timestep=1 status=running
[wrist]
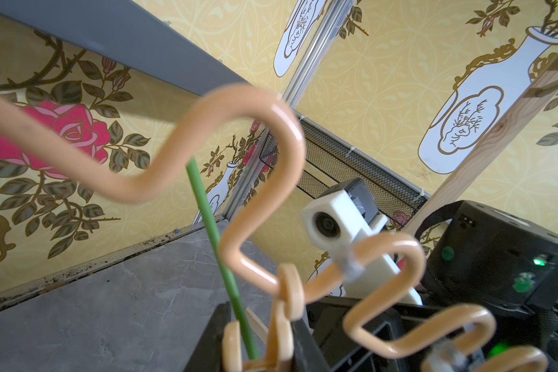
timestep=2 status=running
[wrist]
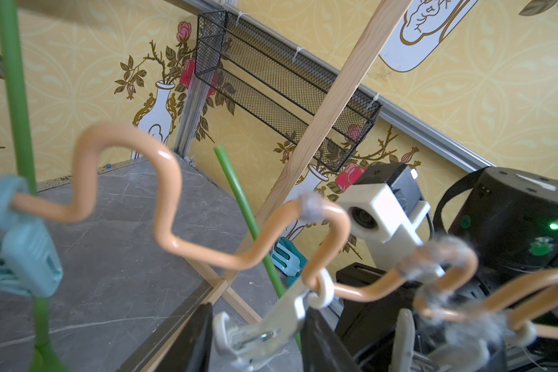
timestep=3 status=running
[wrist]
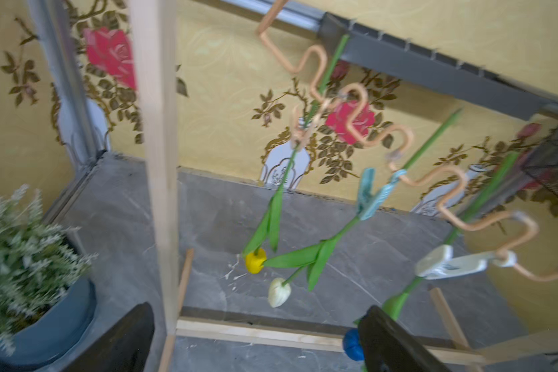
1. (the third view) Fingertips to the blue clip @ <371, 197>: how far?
approximately 7.7 in
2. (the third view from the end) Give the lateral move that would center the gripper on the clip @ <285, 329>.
0.4 in right
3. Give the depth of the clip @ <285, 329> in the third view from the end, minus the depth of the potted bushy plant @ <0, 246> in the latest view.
-6.4 in
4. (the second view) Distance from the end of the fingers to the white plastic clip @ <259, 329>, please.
approximately 0.3 in
